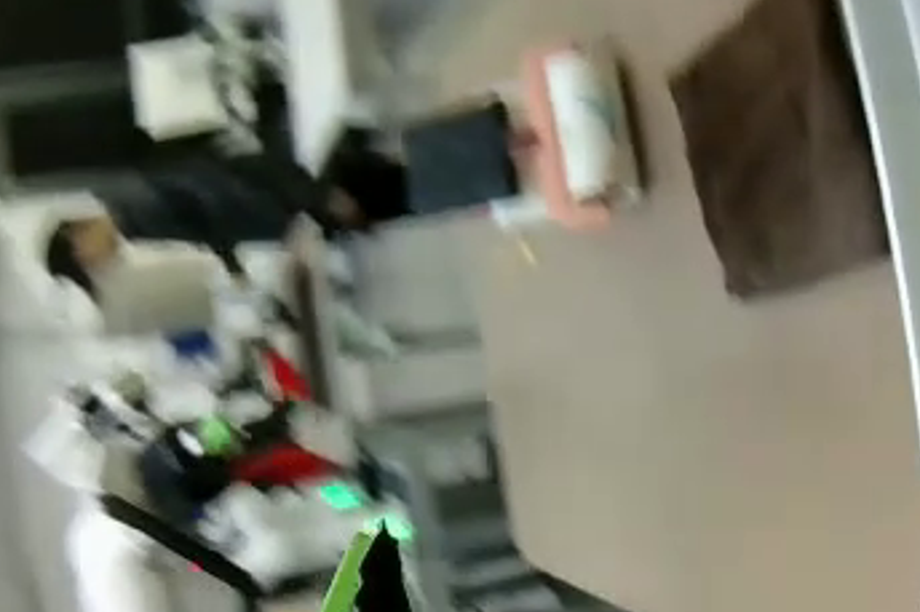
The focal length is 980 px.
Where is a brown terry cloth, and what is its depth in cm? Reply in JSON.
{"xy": [768, 102], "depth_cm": 53.2}
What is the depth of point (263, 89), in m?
4.966
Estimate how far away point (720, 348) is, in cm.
63.8
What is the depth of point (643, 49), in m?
0.684
